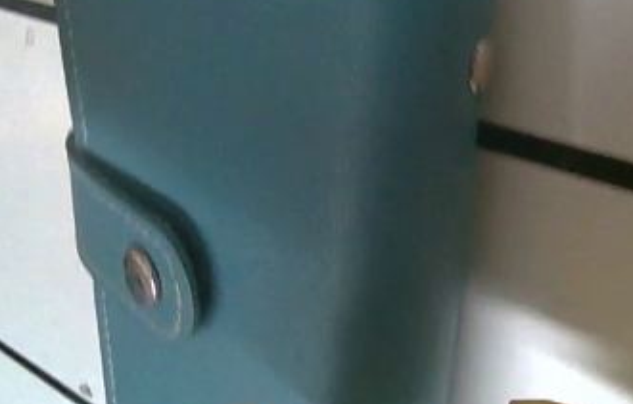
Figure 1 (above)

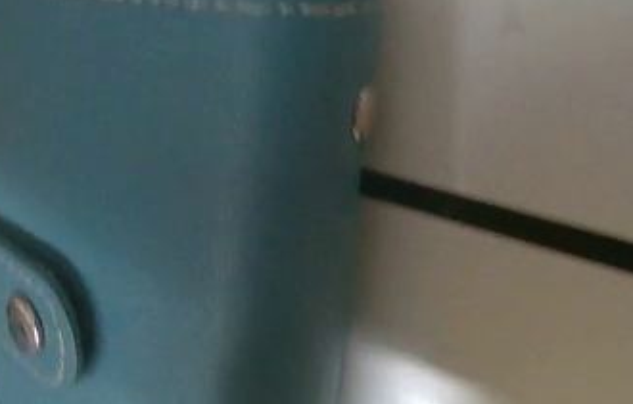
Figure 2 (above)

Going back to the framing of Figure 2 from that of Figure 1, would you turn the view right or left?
right
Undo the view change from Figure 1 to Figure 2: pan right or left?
left
